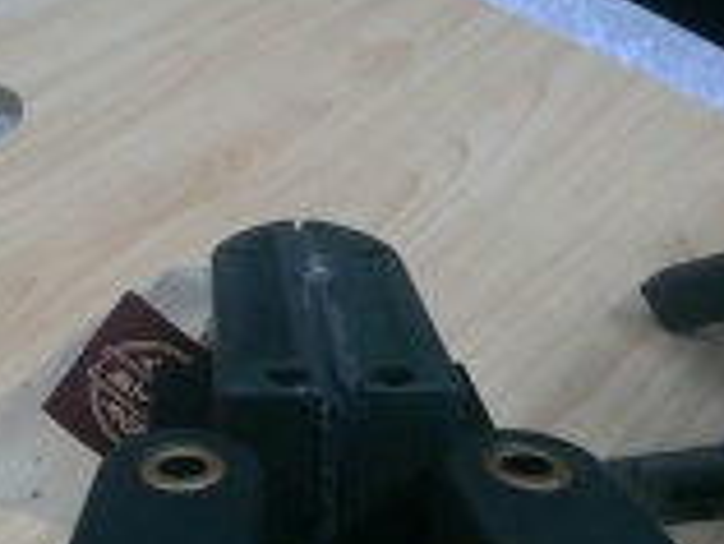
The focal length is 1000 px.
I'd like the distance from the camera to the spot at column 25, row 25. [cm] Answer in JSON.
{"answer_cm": 47.8}

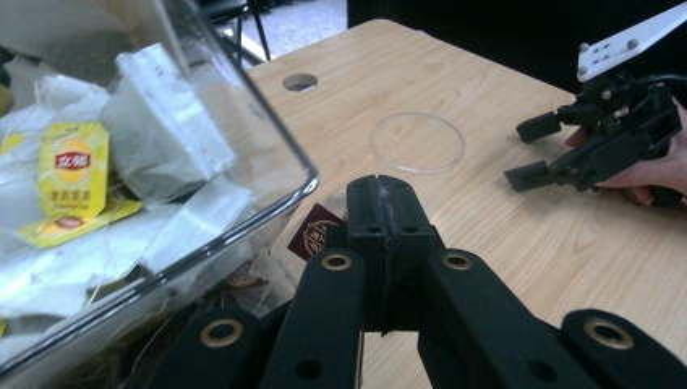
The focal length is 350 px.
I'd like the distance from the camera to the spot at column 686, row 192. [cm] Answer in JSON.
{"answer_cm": 28.5}

